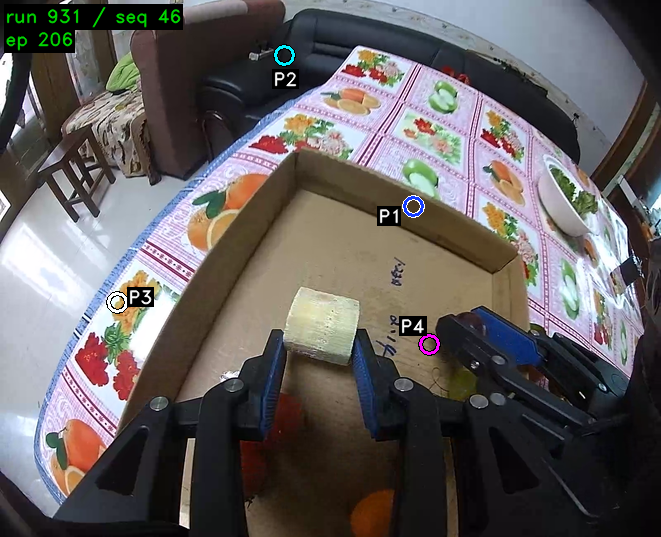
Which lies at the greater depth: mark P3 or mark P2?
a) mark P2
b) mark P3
a
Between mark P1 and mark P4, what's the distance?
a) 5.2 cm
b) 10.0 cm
b
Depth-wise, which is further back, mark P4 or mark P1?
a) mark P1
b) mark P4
a
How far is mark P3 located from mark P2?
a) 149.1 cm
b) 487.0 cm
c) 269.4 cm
a
